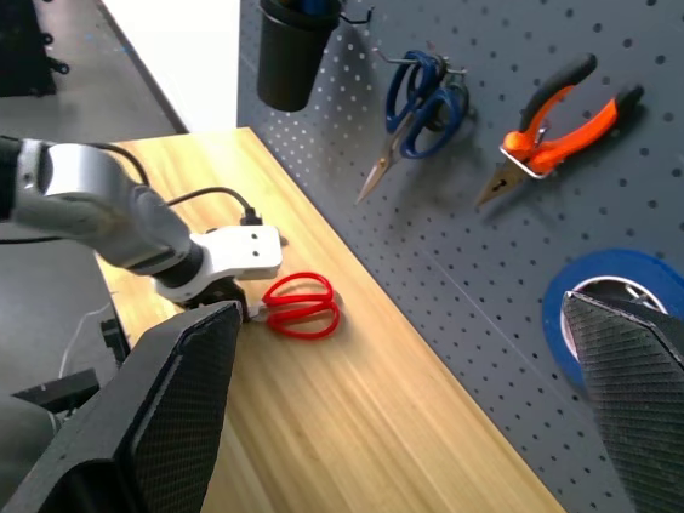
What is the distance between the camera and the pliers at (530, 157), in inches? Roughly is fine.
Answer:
13 in
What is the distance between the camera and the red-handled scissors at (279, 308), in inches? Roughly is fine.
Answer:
22 in
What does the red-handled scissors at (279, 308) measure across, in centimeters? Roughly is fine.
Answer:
10 cm
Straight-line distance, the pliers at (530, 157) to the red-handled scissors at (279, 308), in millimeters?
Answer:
328 mm
